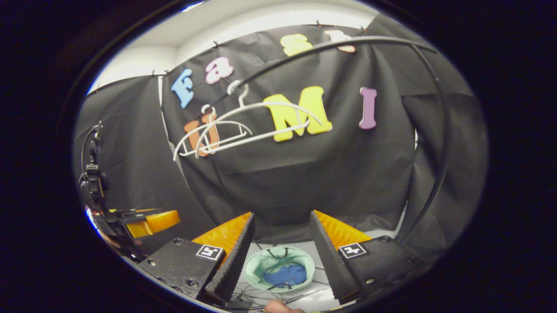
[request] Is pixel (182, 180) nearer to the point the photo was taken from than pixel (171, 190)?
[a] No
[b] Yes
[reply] a
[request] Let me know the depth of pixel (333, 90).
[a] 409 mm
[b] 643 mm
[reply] b
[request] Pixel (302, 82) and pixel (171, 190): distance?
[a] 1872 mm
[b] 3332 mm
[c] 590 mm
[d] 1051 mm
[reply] d
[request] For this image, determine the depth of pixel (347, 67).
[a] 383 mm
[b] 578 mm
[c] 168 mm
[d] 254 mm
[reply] b
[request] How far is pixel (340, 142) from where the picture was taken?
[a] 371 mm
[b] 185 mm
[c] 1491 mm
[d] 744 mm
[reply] d
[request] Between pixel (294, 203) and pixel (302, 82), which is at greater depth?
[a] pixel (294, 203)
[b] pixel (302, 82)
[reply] a
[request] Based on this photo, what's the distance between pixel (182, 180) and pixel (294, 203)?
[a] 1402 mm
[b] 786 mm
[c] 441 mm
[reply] b
